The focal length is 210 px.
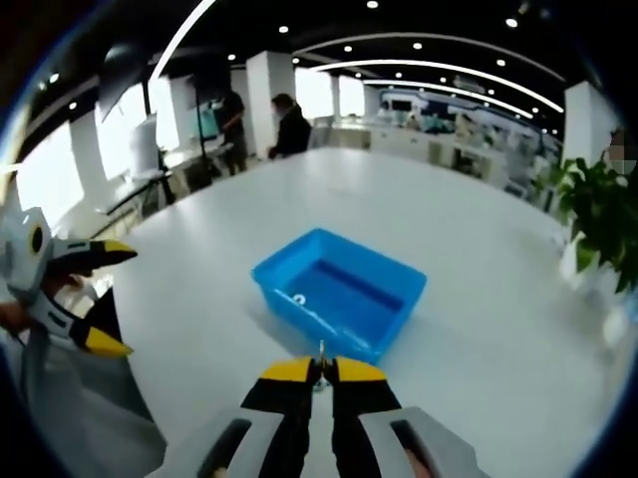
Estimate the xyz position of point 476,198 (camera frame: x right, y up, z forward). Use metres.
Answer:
(0.514, 0.183, 0.550)

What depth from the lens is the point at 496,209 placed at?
492 millimetres

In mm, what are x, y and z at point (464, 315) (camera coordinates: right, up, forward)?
(194, -84, 233)

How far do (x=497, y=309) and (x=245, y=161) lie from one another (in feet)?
9.123

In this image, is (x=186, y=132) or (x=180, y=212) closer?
(x=180, y=212)

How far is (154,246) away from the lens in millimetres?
398

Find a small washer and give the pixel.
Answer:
(300, 300)

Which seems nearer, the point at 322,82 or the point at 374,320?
the point at 374,320

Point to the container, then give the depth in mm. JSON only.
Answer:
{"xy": [339, 293], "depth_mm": 278}

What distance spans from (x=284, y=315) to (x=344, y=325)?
0.237ft

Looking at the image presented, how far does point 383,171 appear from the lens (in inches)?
28.00

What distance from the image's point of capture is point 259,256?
0.350 metres

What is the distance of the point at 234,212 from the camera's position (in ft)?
1.611

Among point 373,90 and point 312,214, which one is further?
point 373,90

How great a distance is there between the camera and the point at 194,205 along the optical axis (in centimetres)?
56.4

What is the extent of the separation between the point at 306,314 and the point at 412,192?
0.508 metres

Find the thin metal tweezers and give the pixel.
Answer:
[321, 351]

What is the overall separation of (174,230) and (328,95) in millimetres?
5542

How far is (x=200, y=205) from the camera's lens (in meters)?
0.556

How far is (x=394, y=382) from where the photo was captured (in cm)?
17.9
